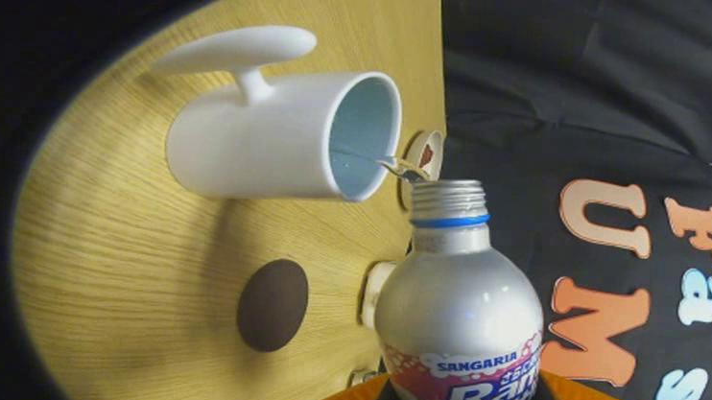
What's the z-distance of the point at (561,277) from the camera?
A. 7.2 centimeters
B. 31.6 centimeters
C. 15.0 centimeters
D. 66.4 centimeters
D

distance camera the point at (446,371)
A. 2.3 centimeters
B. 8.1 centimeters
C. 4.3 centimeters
B

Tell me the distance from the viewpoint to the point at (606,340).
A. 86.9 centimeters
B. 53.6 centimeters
B

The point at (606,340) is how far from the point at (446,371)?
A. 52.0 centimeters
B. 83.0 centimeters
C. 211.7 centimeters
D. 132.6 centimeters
B

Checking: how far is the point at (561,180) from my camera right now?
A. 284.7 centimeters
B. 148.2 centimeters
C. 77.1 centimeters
C

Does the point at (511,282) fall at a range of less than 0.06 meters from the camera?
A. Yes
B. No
B

